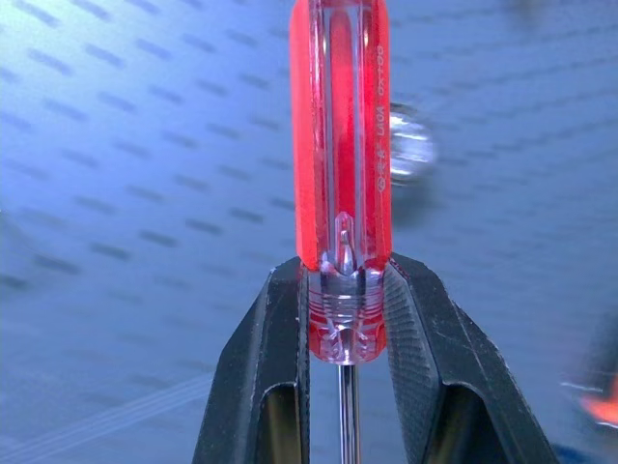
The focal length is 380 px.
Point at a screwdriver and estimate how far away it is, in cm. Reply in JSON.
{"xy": [338, 36], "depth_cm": 8.6}
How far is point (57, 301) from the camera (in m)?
0.203
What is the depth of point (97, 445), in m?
0.212
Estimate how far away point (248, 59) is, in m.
0.223
